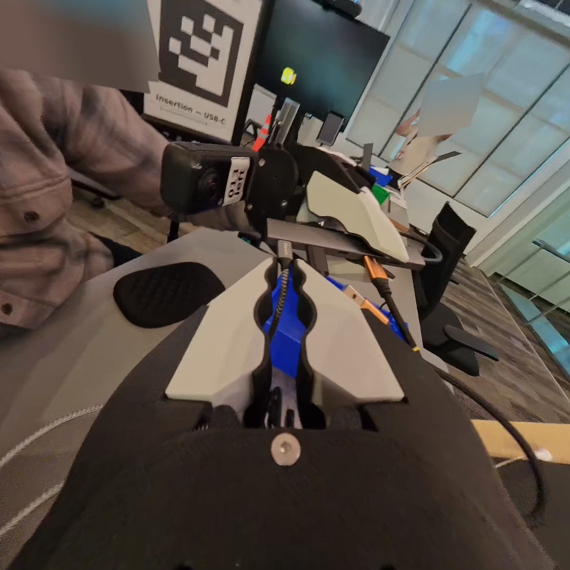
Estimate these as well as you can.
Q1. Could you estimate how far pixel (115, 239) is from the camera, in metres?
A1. The depth is 1.493 metres.

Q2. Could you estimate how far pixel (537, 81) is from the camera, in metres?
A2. The depth is 3.351 metres.

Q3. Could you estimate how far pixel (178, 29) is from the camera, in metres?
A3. The depth is 0.465 metres.

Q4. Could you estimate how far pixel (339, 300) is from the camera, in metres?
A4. The depth is 0.098 metres.

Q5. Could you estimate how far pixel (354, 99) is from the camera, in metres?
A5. The depth is 2.939 metres.

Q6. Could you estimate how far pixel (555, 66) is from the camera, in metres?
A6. The depth is 3.236 metres.

